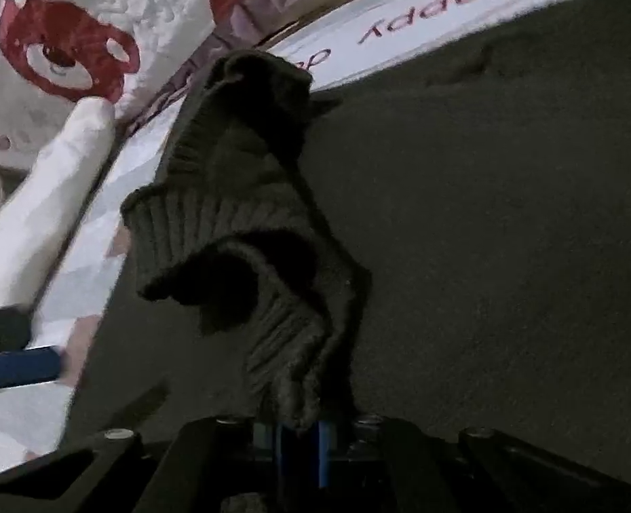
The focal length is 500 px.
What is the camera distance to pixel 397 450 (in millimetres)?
82

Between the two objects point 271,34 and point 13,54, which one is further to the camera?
point 13,54

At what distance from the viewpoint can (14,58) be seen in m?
0.598

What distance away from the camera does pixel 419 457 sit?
0.078m

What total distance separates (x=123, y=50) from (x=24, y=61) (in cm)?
18.6

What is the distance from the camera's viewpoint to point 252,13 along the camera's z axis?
1.553ft

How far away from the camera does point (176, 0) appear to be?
47.4 cm

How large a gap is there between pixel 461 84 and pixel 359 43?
0.173 meters

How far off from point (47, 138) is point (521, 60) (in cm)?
79.4

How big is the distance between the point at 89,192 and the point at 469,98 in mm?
539

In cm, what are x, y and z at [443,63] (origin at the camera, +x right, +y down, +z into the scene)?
(6.3, -9.4, 22.9)

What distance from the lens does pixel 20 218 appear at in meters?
0.572

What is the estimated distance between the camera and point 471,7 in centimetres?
29.5

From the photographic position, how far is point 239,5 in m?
0.466

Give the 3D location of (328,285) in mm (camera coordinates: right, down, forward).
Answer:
(4, 10, 174)

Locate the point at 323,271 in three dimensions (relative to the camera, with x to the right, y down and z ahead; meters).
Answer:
(0.003, 0.005, 0.174)

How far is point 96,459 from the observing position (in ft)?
0.243

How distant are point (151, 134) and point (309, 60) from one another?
26.6 centimetres

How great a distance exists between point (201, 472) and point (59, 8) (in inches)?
24.51
